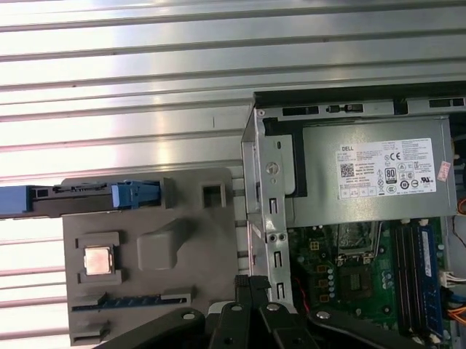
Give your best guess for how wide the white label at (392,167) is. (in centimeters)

approximately 4.2 cm

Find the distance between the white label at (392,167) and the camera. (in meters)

approximately 0.223 m

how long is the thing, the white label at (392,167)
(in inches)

approximately 3.0 in

